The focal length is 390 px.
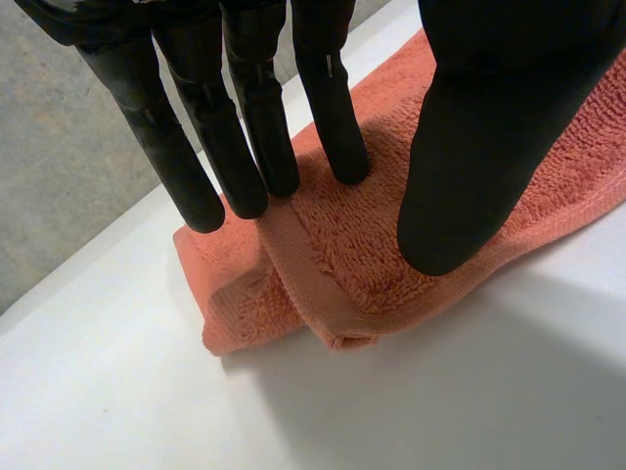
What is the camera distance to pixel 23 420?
0.727 feet

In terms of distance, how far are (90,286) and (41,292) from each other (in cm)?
18.7

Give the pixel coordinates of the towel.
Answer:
(333, 265)

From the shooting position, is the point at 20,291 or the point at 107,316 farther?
the point at 20,291

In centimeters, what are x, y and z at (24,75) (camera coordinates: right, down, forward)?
(-36.4, -20.4, 47.9)

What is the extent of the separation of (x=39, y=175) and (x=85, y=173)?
5.4cm

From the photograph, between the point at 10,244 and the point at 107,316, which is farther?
the point at 10,244

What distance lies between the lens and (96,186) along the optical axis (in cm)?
54.5

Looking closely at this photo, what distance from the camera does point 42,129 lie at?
0.501 meters

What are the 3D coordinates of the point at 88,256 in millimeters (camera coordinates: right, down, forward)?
(-275, 22, 465)

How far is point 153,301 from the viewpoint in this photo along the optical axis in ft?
0.788

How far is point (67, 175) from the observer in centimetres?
52.6

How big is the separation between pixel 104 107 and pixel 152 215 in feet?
0.696

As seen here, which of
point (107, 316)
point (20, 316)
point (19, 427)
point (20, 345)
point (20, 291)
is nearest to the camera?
point (19, 427)

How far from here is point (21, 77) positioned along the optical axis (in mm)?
478

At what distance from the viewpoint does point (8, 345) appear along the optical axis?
35.6 cm

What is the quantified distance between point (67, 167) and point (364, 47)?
0.431 metres

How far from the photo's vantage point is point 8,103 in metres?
0.479
